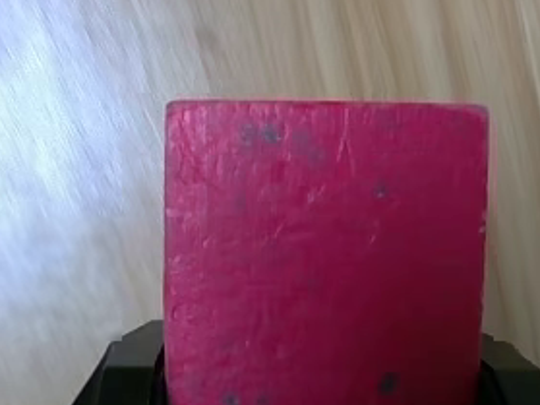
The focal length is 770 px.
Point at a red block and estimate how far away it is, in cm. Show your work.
Pixel: (326, 223)
Edge pixels: (165, 261), (482, 261)
Span in the image = 482 - 165 = 317 px
True span ≈ 4.0 cm
Distance from the camera = focal length · true span / span in the image = 770 · 4.0 / 317 = 9.7 cm
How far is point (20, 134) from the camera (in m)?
0.133
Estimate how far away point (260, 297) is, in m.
0.097
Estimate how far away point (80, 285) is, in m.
0.135
